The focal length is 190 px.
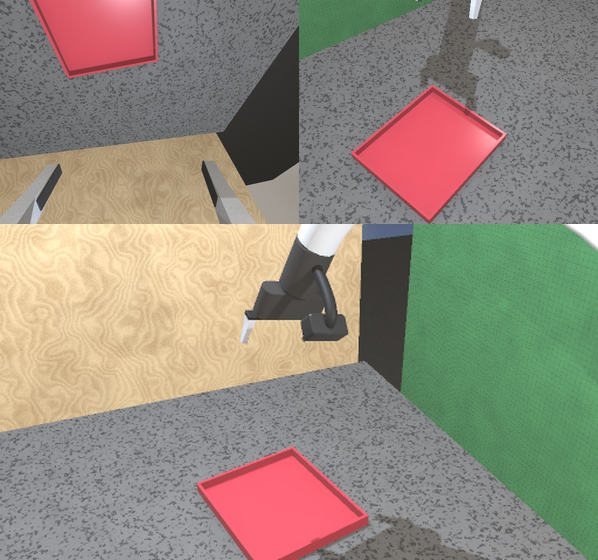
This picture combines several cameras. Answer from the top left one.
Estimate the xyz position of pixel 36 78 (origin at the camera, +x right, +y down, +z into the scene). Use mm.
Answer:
(-244, -72, 410)

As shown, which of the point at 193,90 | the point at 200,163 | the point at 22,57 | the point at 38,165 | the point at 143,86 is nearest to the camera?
the point at 22,57

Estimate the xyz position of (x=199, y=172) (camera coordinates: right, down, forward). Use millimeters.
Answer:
(188, 226, 717)

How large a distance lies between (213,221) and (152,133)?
34.1cm

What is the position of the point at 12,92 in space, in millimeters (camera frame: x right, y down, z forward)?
(-303, -43, 422)

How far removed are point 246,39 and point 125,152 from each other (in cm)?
53.9

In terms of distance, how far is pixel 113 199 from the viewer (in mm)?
608

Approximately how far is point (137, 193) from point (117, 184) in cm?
7.3

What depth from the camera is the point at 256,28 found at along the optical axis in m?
0.45

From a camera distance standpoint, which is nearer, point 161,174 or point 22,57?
point 22,57

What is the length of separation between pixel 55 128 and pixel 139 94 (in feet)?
0.85

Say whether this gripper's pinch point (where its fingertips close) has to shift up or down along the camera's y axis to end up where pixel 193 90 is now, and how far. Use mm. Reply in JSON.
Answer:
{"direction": "up", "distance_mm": 97}

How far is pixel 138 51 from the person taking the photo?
41.6cm

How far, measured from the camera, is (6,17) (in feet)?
1.03

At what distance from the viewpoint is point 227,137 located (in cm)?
265.0

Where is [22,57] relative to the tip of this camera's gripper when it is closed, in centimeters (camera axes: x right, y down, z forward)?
(-23.5, -14.2, 24.7)

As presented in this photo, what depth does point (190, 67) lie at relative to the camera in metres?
0.49

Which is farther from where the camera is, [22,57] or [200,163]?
[200,163]

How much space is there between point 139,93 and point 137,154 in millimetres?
305

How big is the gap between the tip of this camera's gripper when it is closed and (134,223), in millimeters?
542

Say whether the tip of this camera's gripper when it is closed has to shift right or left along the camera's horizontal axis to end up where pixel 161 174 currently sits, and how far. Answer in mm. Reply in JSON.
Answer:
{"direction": "right", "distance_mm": 57}

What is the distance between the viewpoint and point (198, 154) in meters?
0.77

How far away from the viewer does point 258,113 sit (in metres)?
2.36

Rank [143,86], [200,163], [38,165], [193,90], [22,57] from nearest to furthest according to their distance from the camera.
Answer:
[22,57], [143,86], [193,90], [38,165], [200,163]

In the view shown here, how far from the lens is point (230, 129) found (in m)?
2.52

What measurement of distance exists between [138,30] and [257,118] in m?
2.52
